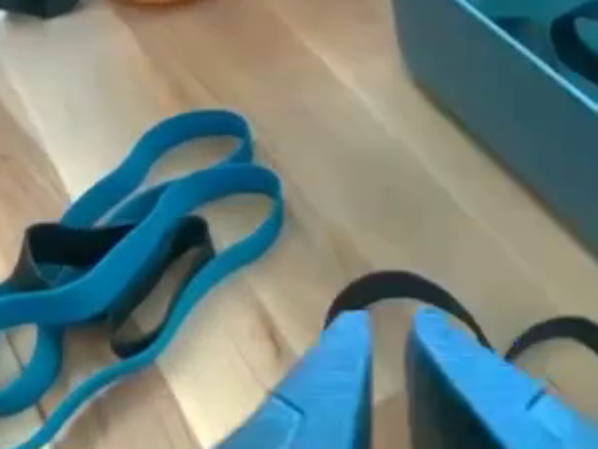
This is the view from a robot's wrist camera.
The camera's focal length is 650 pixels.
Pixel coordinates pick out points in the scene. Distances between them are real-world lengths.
Question: Checking: how far is pixel x=240, y=282 from pixel x=417, y=349?
Answer: 6.7 in

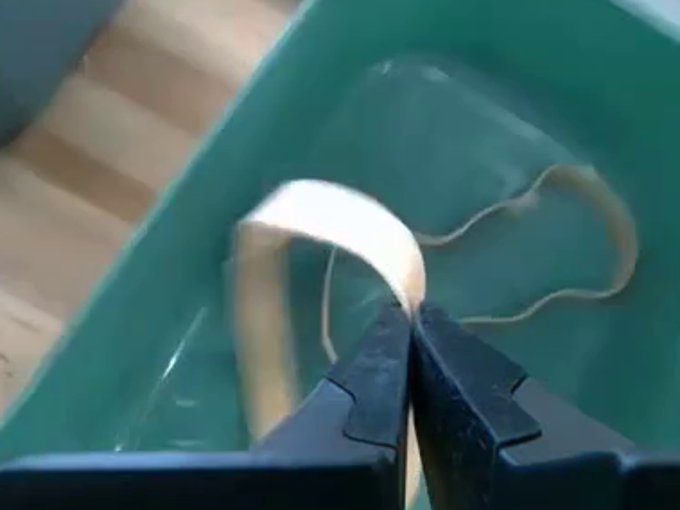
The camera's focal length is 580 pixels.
Question: Checking: how far is pixel x=594, y=90 from pixel x=36, y=54?
Answer: 8.3 in

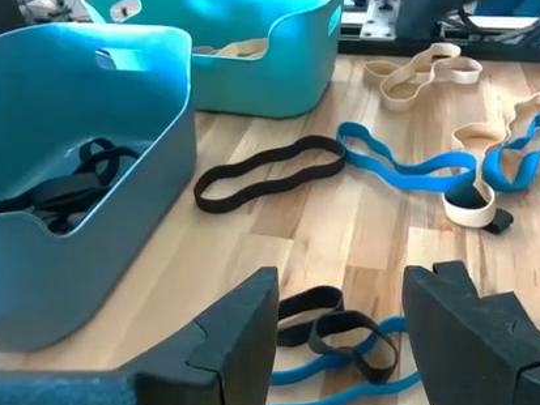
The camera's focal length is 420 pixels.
Question: Checking: how far is pixel x=179, y=342 from pixel x=207, y=165?
Answer: 14.5 in

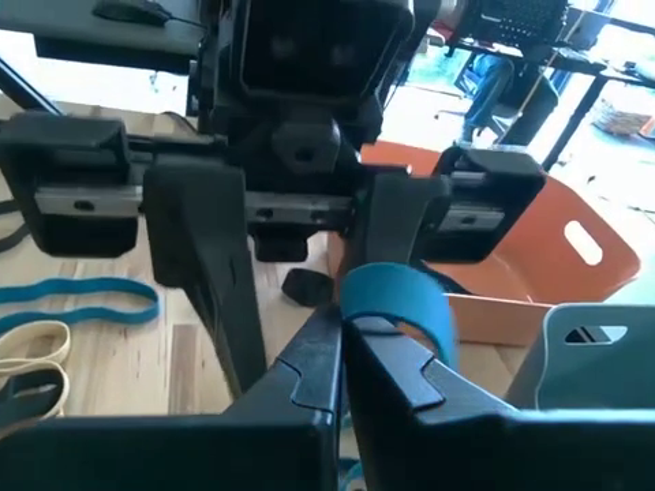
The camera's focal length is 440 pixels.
Question: Checking: how far is pixel x=176, y=295 from pixel x=470, y=366?
Answer: 11.0 in

